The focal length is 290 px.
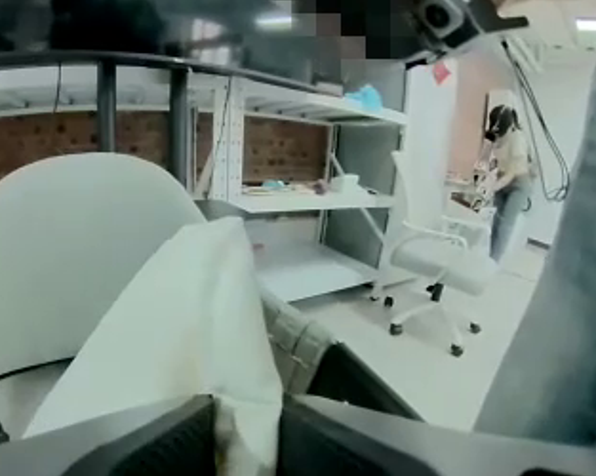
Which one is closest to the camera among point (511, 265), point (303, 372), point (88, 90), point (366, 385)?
point (366, 385)

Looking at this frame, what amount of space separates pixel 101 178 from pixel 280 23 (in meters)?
0.70

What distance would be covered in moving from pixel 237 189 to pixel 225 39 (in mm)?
482

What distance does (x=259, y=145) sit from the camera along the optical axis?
168.7 cm

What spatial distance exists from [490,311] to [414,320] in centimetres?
65.8

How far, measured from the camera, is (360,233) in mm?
1830

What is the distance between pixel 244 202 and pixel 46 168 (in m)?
0.78

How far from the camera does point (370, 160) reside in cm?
170.9

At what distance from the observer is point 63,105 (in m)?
0.96

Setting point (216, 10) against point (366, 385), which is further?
point (216, 10)

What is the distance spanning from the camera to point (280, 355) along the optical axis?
25.6 centimetres

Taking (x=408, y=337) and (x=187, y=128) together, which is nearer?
(x=187, y=128)

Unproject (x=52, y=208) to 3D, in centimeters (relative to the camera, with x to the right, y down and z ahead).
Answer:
(-28.8, -4.1, 26.5)

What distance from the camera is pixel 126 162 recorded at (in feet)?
1.03

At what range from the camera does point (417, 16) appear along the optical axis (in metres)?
0.17

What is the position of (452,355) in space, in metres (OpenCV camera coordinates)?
(0.764, 0.548, 1.286)

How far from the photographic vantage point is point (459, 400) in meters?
1.02
